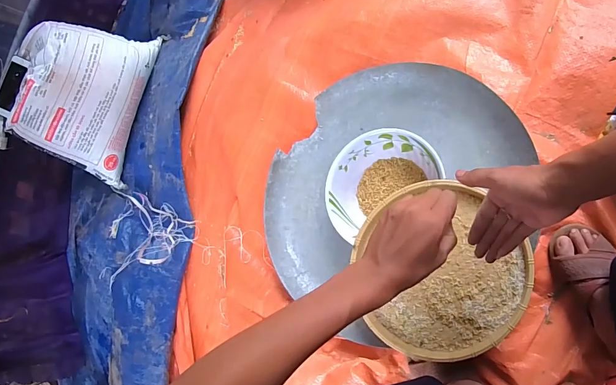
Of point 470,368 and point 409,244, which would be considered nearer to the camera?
point 409,244

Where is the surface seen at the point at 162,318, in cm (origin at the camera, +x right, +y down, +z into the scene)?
(-36.0, 28.2, 82.2)

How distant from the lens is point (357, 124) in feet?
2.330

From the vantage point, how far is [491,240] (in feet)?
1.305

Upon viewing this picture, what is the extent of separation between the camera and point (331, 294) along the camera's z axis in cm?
35.8

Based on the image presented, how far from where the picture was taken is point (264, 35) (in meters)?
0.860

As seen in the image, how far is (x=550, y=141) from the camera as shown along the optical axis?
0.532 meters

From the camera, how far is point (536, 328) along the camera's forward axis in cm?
51.0

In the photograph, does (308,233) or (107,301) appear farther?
(107,301)

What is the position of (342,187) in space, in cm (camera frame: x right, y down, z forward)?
(5.9, -0.9, 64.6)

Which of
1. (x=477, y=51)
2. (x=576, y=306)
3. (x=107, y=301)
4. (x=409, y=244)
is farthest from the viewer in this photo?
(x=107, y=301)

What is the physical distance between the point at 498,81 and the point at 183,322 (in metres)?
0.852

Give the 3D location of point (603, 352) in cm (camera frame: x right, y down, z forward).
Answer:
(45.4, 25.3, 42.3)

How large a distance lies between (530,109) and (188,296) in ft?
2.780

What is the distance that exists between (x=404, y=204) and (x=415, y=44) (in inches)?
17.07

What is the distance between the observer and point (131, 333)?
2.618ft

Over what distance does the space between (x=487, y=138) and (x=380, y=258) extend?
344 mm

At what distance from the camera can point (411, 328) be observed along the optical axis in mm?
539

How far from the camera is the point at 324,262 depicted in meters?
0.691

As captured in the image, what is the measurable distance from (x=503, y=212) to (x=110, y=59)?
3.205 ft

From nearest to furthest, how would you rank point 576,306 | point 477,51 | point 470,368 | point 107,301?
point 576,306, point 470,368, point 477,51, point 107,301

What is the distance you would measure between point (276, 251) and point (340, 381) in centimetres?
26.7
